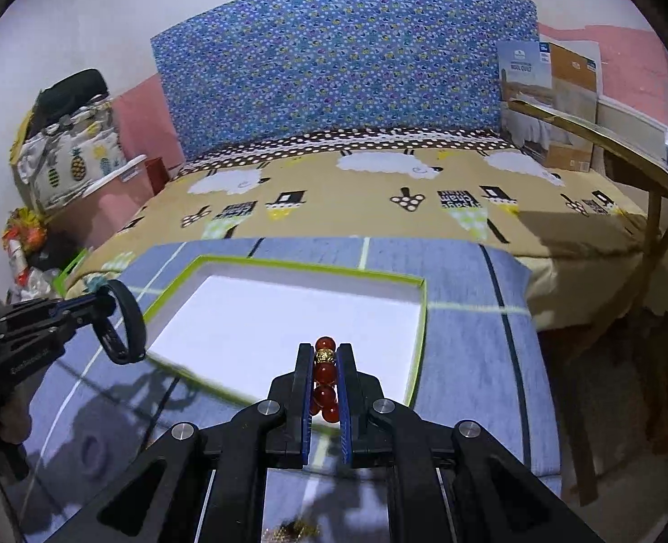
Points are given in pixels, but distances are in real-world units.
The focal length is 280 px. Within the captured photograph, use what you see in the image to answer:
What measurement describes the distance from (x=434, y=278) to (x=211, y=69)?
1428mm

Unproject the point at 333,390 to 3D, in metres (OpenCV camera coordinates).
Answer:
(0.000, 0.050, 0.111)

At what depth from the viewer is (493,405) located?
174 millimetres

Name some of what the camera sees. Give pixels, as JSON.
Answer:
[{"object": "red bead bracelet", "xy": [324, 372]}]

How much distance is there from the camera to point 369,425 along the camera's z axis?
2.71 inches

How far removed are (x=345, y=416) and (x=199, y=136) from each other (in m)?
1.572

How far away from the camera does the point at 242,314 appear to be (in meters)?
0.289

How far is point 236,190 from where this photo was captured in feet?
2.653

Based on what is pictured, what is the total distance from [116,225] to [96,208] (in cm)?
12.1

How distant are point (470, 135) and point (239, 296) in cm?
126.3

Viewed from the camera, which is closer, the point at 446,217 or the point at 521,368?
the point at 521,368

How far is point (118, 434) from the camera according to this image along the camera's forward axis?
6.80 inches

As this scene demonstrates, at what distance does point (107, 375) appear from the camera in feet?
0.749

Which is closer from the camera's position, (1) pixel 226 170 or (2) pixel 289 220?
(2) pixel 289 220

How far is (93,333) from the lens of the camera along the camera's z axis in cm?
28.2

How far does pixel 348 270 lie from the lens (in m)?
0.278

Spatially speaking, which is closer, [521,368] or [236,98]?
[521,368]

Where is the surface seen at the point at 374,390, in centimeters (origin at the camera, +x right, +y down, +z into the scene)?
(1.3, 3.8, 8.4)
